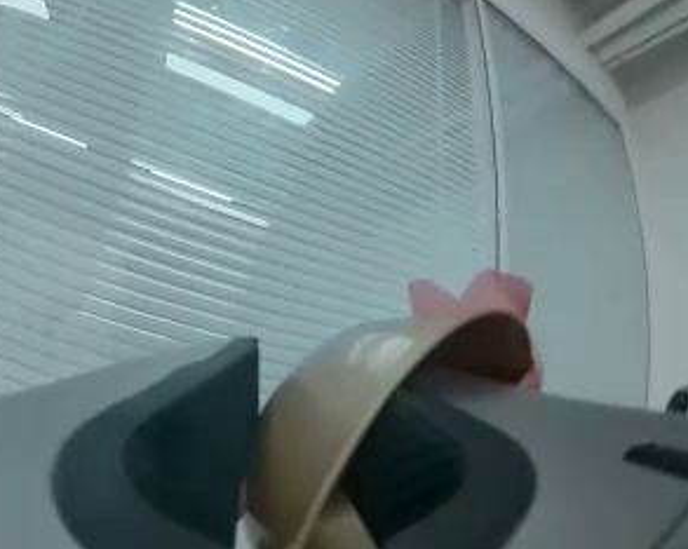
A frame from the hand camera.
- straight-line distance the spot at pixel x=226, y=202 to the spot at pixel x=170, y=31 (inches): 12.1
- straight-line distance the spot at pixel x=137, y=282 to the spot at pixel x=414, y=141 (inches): 22.5
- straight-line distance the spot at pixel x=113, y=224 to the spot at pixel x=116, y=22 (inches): 13.0
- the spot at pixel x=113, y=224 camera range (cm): 39.3
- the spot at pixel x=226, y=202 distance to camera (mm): 476
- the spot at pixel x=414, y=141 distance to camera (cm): 68.9
